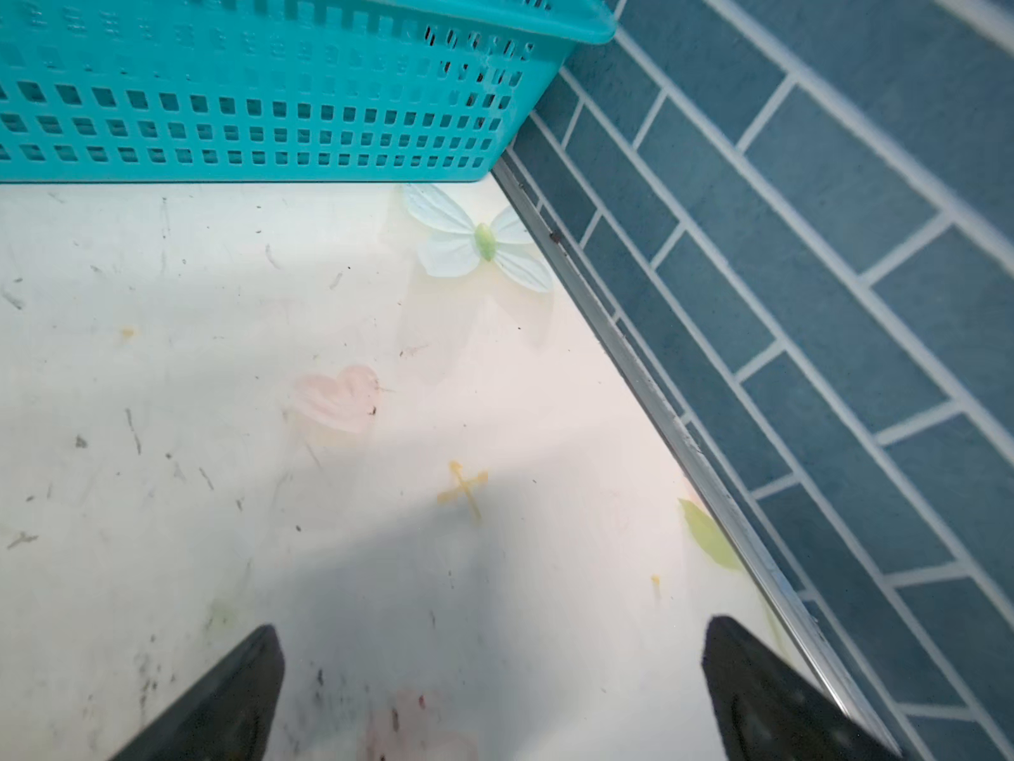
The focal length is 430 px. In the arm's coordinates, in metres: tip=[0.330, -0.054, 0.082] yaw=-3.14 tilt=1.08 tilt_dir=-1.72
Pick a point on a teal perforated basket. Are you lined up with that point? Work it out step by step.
Teal perforated basket: pixel (19, 91)
Going straight down, the gripper lands at: (430, 660)
Gap right in the picture ~ -0.177 m
Gap up in the picture ~ 0.161 m
Picture right, in the arm's axes = (cos(yaw), sin(yaw)) = (cos(-3.14), sin(-3.14)) = (-1.000, -0.002)
Picture up, in the arm's axes = (-sin(yaw), cos(yaw)) = (0.002, -1.000)
Move = gap right * picture right + gap up * picture up = -0.177 * (-1.000, -0.002) + 0.161 * (0.002, -1.000) = (0.177, -0.161) m
Target = tip + move = (0.330, -0.054) + (0.177, -0.161) = (0.507, -0.215) m
Length of the move = sqrt(0.177**2 + (-0.161)**2) = 0.239 m
Lined up (within 0.02 m)? 0.239 >= 0.02, so no
